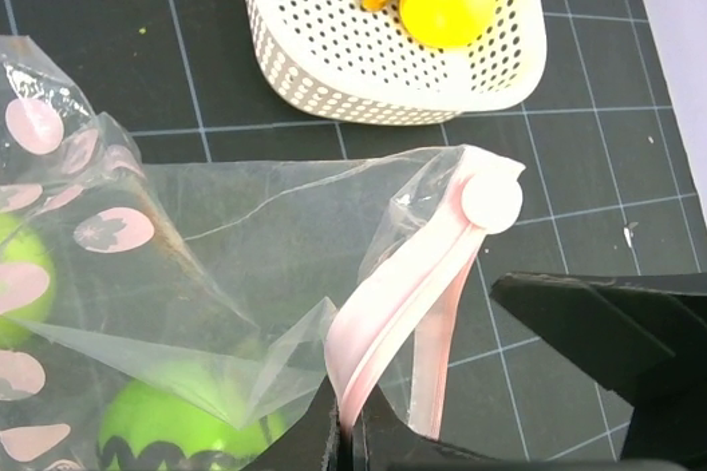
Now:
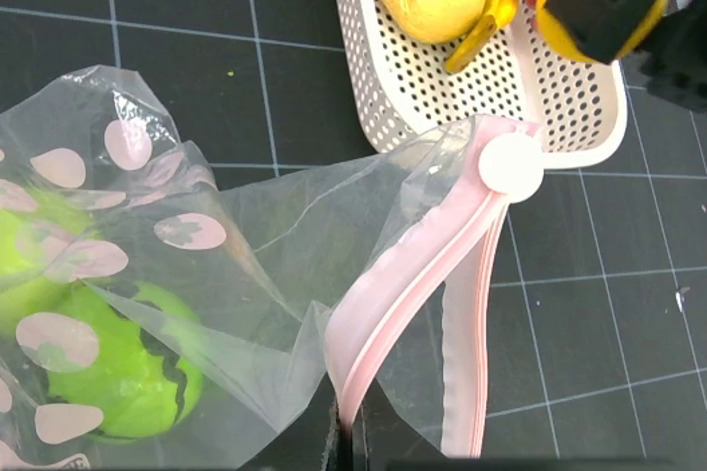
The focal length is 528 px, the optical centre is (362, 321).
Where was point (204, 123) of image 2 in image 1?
[118, 88]
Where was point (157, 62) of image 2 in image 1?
[57, 22]
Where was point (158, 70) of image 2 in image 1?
[60, 31]
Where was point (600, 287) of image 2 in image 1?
[548, 228]
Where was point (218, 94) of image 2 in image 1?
[131, 54]
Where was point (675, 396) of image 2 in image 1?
hidden
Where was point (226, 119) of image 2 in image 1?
[143, 82]
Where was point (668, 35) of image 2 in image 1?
out of view
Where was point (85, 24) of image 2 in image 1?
out of view
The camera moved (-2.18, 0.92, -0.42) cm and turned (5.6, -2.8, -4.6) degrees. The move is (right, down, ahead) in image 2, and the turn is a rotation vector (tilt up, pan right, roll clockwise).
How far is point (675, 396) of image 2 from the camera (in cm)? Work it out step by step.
Same point in image 1: hidden, so can't triangulate
Depth by eye ≈ 52.3 cm
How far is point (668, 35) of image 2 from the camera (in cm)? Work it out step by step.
Same point in image 1: out of view, so can't triangulate
Depth by eye ≈ 25.2 cm
